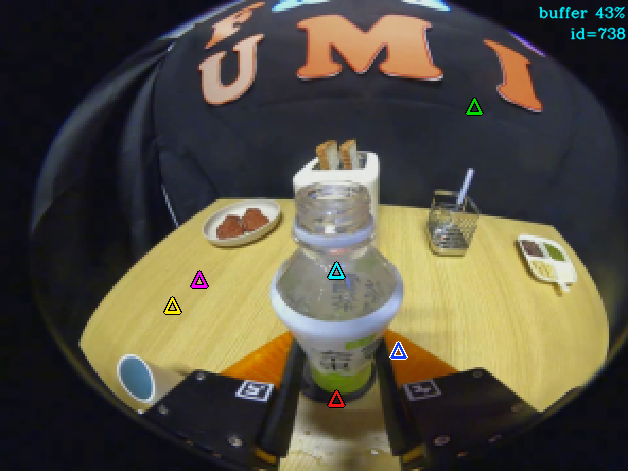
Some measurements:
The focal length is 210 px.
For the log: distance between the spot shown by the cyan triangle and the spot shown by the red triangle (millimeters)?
170
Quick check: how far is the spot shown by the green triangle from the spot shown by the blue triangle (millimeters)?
542
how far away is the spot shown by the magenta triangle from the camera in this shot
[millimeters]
342
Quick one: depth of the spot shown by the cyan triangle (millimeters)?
77
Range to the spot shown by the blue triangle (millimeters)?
96
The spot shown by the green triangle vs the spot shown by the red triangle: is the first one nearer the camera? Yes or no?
no
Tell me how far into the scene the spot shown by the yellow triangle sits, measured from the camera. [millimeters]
287
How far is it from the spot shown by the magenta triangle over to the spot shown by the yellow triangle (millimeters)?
78
